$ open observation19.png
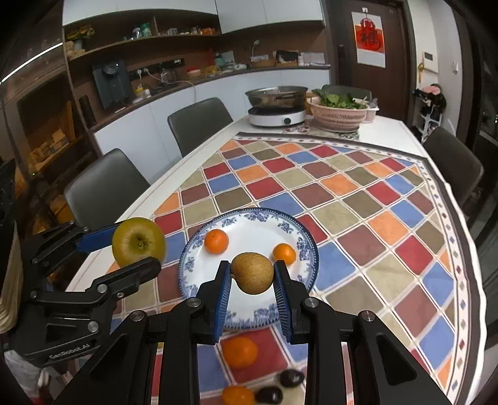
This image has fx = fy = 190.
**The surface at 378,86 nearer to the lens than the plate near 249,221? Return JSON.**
{"estimate": false}

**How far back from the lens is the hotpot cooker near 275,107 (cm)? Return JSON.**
{"estimate_cm": 64.8}

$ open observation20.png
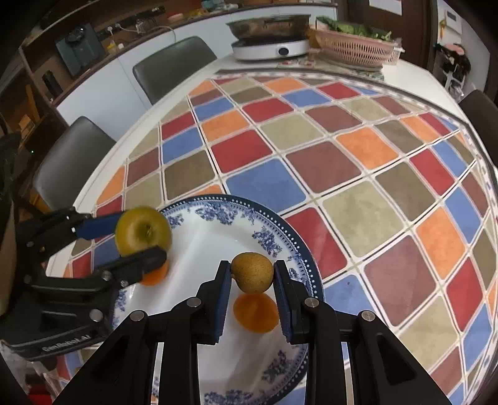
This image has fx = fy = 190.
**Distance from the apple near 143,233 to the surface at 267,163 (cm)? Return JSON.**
{"estimate_cm": 15.4}

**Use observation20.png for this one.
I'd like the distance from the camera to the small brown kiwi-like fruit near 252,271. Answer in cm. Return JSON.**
{"estimate_cm": 10.5}

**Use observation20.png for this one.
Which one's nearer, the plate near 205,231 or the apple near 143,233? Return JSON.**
{"estimate": "apple"}

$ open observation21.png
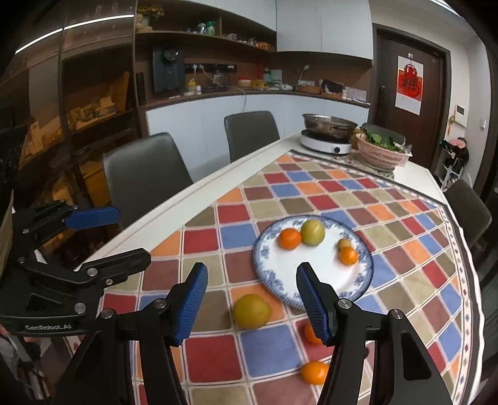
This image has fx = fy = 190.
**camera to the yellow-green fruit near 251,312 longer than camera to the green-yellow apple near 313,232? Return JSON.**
{"estimate": false}

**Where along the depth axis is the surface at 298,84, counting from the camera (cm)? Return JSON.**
{"estimate_cm": 177.4}

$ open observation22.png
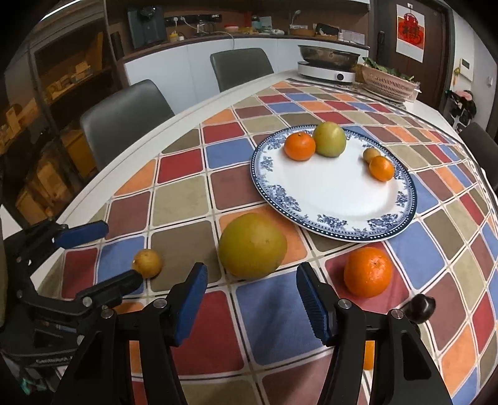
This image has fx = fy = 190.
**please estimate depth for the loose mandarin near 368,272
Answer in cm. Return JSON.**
{"estimate_cm": 11.2}

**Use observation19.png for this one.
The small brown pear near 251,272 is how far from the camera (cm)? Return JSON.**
{"estimate_cm": 10.5}

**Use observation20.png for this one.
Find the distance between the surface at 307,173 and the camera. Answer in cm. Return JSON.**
{"estimate_cm": 20.1}

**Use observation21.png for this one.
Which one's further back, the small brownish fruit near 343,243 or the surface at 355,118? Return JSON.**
{"estimate": "surface at 355,118"}

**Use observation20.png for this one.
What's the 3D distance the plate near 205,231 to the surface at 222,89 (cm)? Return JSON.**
{"estimate_cm": 34.0}

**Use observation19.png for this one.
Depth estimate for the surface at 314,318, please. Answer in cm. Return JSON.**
{"estimate_cm": 6.7}

